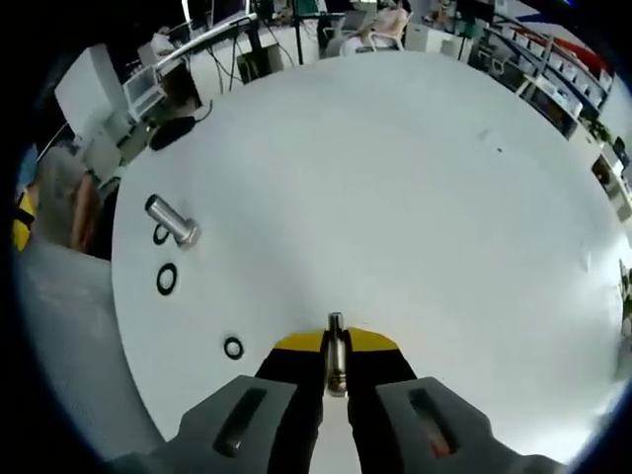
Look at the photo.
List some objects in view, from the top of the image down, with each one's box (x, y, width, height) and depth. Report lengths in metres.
- black computer mouse: [149, 117, 48, 34]; 0.275 m
- silver metal bolt: [145, 195, 55, 54]; 0.169 m

